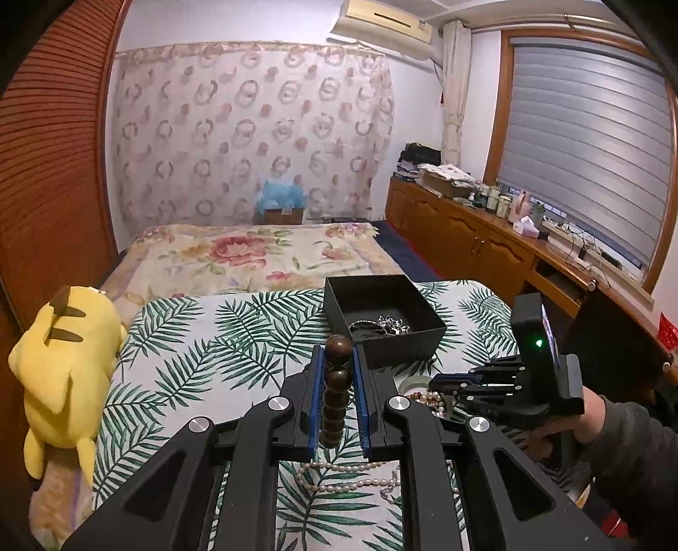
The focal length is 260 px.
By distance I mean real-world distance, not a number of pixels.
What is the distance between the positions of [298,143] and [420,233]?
120.8cm

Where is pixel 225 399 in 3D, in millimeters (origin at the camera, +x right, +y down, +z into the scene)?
(-122, 120, 244)

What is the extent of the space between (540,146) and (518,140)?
200mm

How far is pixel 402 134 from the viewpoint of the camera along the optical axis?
2.003 meters

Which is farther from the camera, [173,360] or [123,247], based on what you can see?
[123,247]

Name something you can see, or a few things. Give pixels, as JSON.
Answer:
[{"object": "wooden bead bracelet", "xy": [336, 381]}]

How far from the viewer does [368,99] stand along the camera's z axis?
1739 millimetres

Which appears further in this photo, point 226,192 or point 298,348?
point 226,192

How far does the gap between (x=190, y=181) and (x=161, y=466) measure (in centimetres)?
214.0

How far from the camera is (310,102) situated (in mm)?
1655

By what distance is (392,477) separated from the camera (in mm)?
195

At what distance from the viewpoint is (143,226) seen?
1.669 meters

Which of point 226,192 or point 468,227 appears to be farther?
point 226,192

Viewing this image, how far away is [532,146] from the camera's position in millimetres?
1274

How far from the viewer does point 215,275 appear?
934 mm

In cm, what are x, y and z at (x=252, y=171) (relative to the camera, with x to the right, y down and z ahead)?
(-67.9, -91.6, 182.3)

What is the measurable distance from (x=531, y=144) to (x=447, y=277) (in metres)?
1.228

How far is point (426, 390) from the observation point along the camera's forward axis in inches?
11.38
